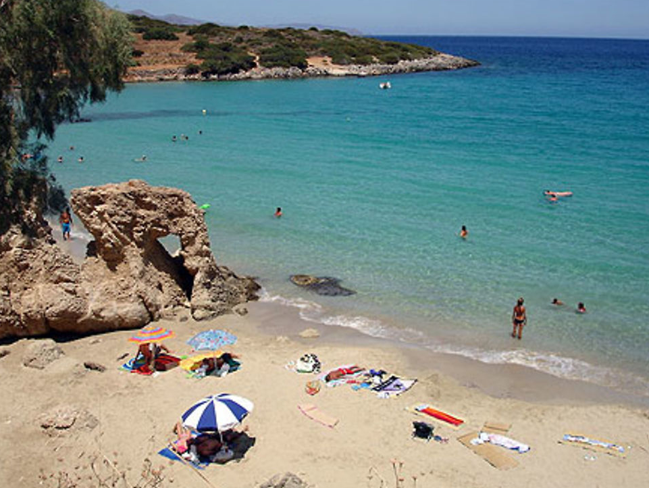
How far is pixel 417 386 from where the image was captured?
50.5 feet

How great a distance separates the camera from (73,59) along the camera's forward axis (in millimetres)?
18490

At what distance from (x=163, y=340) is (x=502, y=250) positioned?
48.8ft

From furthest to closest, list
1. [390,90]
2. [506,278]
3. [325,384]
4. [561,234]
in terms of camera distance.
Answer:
[390,90] > [561,234] > [506,278] > [325,384]

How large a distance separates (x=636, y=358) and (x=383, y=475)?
981cm

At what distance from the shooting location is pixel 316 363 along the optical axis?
16.2 m

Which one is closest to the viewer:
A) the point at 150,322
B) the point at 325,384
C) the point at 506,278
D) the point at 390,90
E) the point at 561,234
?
the point at 325,384

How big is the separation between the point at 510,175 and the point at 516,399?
79.0 feet

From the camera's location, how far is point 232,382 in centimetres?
1521

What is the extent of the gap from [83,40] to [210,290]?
29.3 feet

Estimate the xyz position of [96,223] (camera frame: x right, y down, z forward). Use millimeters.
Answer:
(-6960, -630, 17886)

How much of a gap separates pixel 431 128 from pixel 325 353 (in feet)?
126

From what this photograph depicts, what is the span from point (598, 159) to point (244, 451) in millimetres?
35948

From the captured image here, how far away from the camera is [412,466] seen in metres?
12.1

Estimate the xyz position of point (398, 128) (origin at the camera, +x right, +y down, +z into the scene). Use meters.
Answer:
(6.55, -10.30, 52.11)

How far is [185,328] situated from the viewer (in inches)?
728

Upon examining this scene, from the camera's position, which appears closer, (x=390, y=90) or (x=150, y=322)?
(x=150, y=322)

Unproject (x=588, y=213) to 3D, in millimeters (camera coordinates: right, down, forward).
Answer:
(13269, -1510, 29459)

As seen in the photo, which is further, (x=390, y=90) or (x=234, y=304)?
(x=390, y=90)

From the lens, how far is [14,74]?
1731 centimetres

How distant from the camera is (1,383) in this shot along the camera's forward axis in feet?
48.5

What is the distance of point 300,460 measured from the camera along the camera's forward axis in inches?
481
